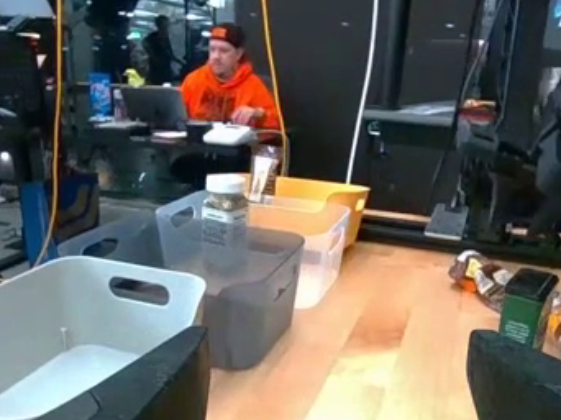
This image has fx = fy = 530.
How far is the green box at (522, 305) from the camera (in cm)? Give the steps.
Real size ~ 3.4 cm
Edge pixels: (504, 301), (548, 312)
Size in the image = sqrt((548 - 504)**2 + (312 - 301)**2) = 45 px
Distance from the camera = focal length * real size / size in the image = 530 * 3.4 / 45 = 40.0 cm
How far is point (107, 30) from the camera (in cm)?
318.0
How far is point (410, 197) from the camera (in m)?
1.214
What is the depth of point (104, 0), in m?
3.220
